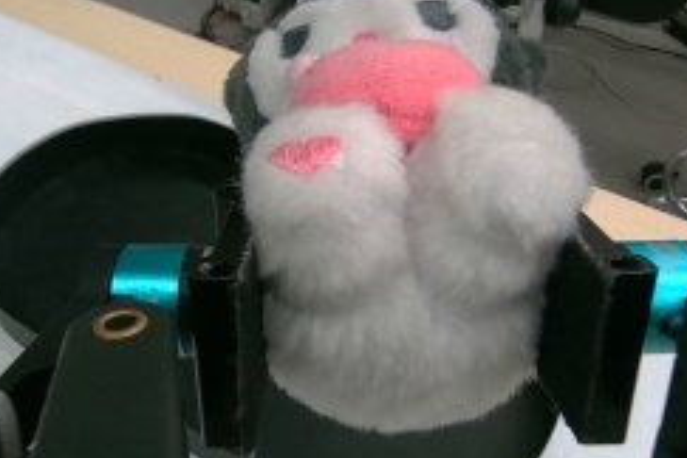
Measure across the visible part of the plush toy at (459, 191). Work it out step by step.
Physical size ≈ 4.3 cm
Edge pixels: (252, 224), (587, 172)
Size in the image = √((587 − 252)² + (224 − 172)²) = 339 px
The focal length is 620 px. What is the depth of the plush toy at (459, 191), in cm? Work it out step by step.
Depth = focal length × physical size ÷ size in the image = 620 × 4.3 ÷ 339 = 7.9 cm
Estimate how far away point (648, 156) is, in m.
1.449
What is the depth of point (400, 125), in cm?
7.9
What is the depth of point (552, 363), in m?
0.085
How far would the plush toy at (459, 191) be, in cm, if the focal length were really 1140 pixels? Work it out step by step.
Depth = focal length × physical size ÷ size in the image = 1140 × 4.3 ÷ 339 = 14.5 cm
